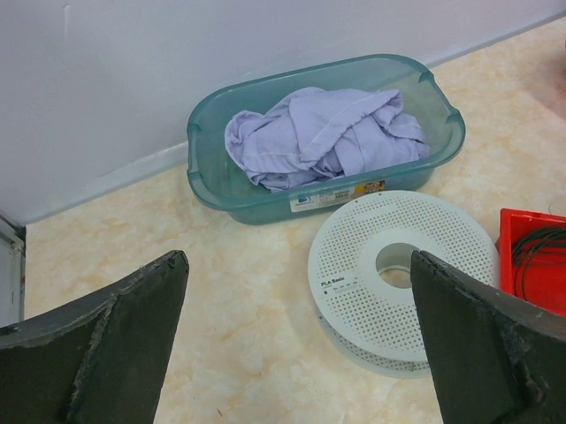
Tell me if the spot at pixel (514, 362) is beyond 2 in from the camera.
yes

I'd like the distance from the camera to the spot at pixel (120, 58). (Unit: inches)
20.5 in

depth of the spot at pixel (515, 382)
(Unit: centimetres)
7.5 cm

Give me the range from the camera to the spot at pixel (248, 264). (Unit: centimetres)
50.3 cm

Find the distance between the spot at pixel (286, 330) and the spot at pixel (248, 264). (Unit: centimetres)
10.4 cm

